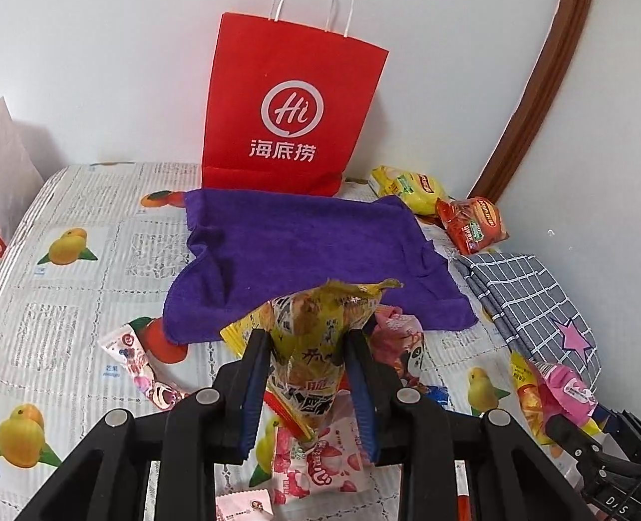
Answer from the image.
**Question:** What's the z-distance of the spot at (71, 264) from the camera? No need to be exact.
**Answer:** approximately 27cm

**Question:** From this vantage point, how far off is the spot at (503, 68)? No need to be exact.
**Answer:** approximately 49cm

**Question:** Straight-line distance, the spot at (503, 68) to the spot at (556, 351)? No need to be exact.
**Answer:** approximately 58cm

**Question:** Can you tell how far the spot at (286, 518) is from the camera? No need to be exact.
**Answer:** approximately 17cm

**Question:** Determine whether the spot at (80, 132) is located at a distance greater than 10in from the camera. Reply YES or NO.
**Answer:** YES

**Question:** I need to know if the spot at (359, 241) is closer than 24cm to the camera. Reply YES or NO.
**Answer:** NO

